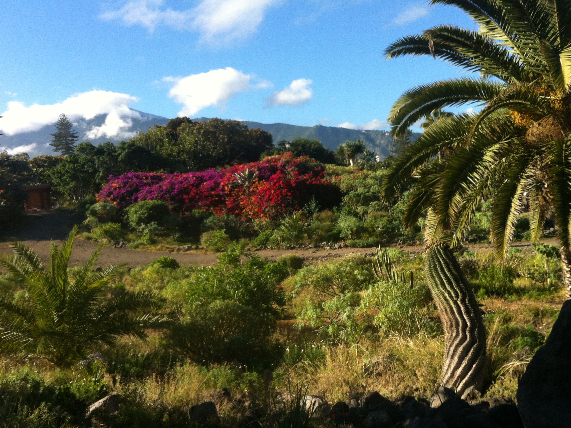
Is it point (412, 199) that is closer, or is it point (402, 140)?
point (412, 199)

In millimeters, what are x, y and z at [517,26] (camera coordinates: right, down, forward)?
(2981, -2403, 5590)

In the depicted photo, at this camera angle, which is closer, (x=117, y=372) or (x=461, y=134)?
(x=117, y=372)

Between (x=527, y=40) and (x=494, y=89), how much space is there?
2.29ft

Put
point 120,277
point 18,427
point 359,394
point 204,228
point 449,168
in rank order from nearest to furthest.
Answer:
point 18,427
point 359,394
point 449,168
point 120,277
point 204,228

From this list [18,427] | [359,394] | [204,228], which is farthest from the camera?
[204,228]

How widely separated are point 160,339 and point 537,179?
530 centimetres

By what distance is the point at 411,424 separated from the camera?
109 inches

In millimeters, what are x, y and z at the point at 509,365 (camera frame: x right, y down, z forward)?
(2359, 1596, 4539)

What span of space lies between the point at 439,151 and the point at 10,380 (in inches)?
233

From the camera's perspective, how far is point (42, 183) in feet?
108

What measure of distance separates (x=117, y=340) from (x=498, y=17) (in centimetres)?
699

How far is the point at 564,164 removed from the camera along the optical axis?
4.67 meters

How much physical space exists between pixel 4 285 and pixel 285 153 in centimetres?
1742

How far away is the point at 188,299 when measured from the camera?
7.07 meters

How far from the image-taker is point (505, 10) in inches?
220

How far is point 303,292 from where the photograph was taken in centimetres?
920

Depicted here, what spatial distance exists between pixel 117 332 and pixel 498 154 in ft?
17.3

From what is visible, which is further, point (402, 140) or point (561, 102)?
point (402, 140)

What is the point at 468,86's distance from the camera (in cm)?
612

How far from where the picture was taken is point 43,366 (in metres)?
5.07

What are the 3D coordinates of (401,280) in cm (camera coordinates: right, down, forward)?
(219, 126, 812)

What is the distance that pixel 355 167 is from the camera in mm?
24621
